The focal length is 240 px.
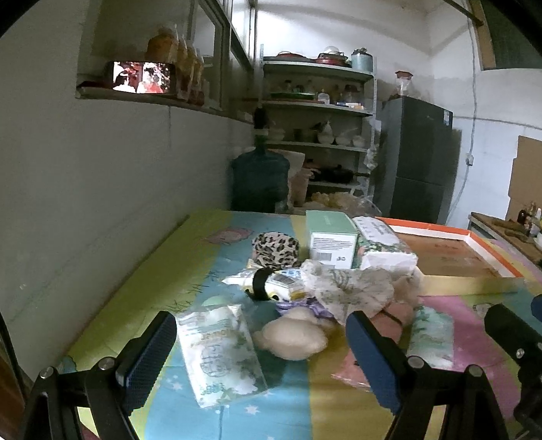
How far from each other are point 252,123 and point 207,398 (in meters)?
1.792

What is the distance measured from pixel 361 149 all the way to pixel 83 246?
208.9cm

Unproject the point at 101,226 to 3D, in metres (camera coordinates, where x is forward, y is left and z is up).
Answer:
(0.256, 0.224, -0.002)

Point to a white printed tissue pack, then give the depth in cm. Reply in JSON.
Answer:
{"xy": [220, 359], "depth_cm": 14.6}

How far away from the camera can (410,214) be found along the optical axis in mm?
1925

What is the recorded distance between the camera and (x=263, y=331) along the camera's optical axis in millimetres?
186

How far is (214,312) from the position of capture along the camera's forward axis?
0.167 meters

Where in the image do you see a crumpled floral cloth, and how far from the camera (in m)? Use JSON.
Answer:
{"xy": [349, 287], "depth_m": 0.234}

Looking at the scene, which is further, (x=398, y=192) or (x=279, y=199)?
(x=398, y=192)

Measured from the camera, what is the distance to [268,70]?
1.896m

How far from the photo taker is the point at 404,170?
178.2 cm

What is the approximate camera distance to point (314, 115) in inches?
82.13

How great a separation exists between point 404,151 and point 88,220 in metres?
2.104

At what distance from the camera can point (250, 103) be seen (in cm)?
188.2

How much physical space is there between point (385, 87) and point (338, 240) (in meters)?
2.476

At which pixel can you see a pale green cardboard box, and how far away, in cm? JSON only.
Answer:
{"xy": [332, 235], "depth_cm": 30.4}

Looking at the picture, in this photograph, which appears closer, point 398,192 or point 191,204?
point 191,204

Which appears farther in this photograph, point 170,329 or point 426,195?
point 426,195

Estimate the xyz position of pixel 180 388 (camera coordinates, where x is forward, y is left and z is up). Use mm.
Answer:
(150, 76, -139)

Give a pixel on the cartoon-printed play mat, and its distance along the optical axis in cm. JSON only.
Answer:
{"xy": [288, 415], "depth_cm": 13.5}

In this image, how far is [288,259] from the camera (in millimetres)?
260

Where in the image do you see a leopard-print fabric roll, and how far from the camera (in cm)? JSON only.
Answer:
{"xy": [276, 249], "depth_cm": 25.6}

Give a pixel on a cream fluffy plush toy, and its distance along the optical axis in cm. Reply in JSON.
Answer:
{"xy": [292, 335], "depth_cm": 17.4}
